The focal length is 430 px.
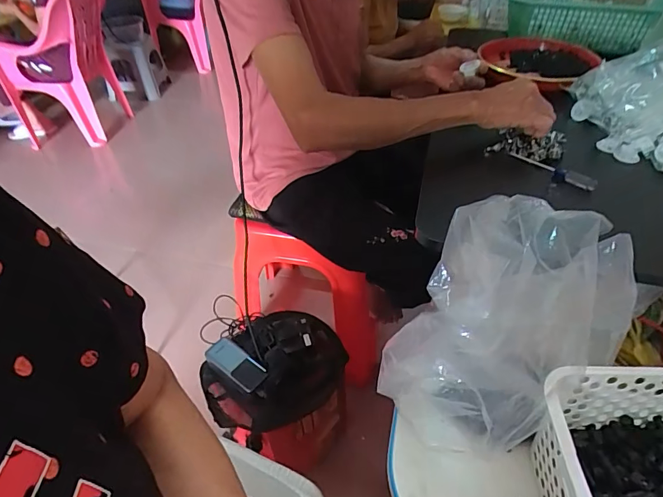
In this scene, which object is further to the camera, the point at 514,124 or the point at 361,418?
the point at 361,418

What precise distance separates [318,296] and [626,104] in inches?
38.07

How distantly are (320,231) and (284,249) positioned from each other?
12.3 centimetres

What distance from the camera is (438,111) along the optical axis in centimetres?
60.2

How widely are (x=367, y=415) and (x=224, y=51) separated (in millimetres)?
883

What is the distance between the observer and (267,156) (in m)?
0.852

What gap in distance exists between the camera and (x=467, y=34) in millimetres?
1323

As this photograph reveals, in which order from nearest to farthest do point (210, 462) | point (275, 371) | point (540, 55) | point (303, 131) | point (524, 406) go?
point (210, 462)
point (524, 406)
point (303, 131)
point (275, 371)
point (540, 55)

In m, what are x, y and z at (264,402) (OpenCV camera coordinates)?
(-0.118, 0.270, 0.746)

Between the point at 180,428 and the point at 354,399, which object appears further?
the point at 354,399

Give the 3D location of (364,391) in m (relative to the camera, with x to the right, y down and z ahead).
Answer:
(0.084, 0.367, 1.093)

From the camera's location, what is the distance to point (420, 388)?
14.47 inches

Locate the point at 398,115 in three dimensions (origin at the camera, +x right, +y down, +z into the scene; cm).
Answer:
(9.3, -18.4, 58.7)

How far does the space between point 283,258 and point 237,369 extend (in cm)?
28.5

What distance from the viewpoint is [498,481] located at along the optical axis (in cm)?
38.7

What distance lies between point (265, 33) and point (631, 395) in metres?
0.666

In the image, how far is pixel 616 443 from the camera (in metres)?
0.372

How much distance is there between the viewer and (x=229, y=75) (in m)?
0.804

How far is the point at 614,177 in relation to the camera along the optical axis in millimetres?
646

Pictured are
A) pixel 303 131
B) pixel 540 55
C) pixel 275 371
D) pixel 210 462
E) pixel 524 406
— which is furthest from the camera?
pixel 540 55

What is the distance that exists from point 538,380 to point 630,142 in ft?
1.568

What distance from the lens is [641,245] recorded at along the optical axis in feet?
2.028

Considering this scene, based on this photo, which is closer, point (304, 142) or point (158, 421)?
point (158, 421)
